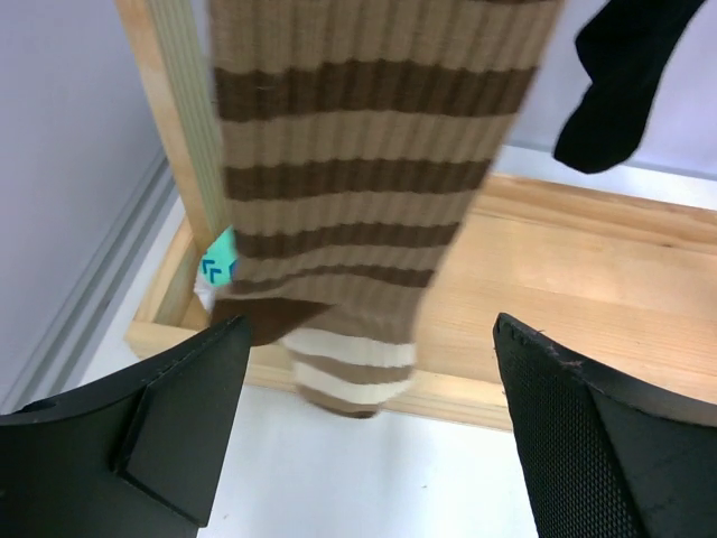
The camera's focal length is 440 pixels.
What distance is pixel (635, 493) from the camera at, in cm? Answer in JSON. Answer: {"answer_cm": 6.9}
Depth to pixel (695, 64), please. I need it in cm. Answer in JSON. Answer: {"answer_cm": 46.3}
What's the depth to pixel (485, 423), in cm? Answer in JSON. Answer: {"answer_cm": 32.8}
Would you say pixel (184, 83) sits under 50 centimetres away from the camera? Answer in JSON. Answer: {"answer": true}
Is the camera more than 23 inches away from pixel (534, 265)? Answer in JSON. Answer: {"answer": false}
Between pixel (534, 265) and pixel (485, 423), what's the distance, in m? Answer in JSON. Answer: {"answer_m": 0.174}
